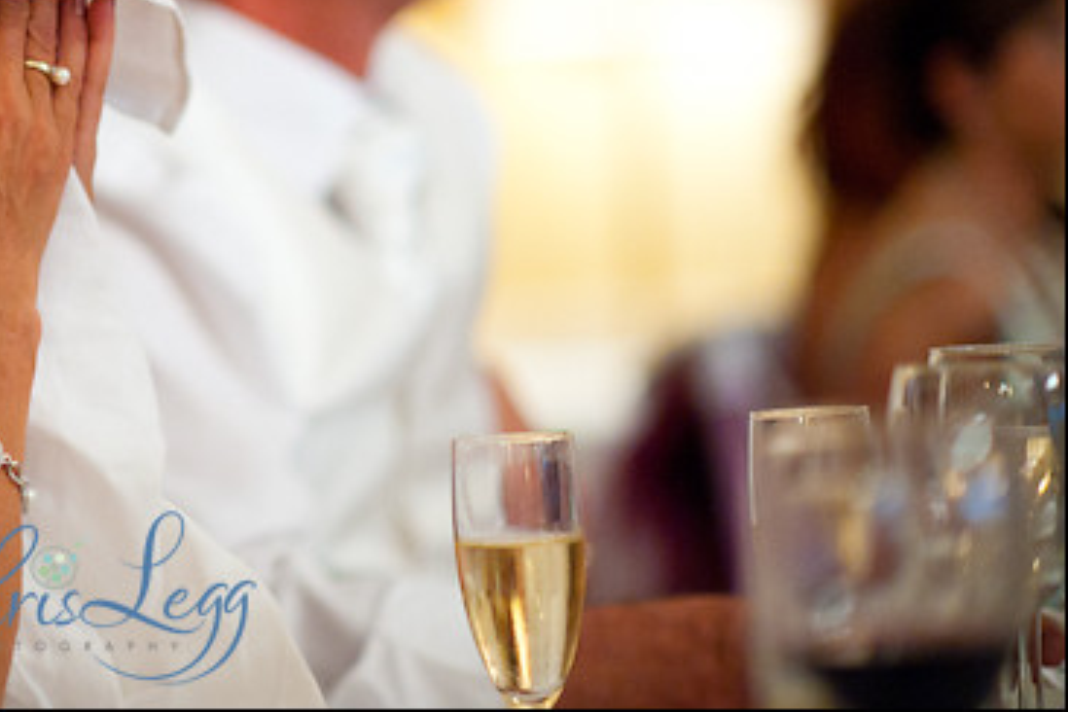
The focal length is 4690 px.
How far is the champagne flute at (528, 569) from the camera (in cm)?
264.8
